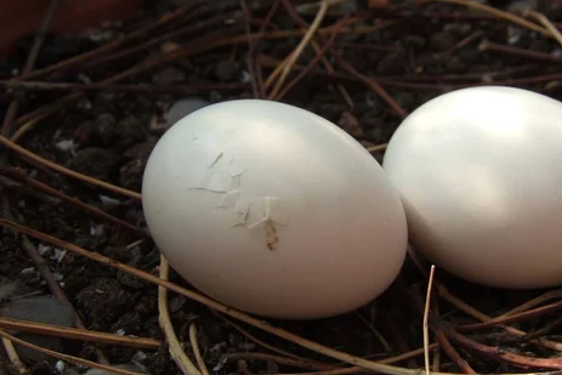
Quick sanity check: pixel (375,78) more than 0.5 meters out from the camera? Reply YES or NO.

NO.

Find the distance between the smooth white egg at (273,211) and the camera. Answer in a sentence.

Along the camera's viewing axis, the smooth white egg at (273,211) is 0.155 meters out.

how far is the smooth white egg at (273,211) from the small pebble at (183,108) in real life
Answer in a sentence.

Going straight from the small pebble at (183,108) to the smooth white egg at (273,211) covers 0.055 meters.

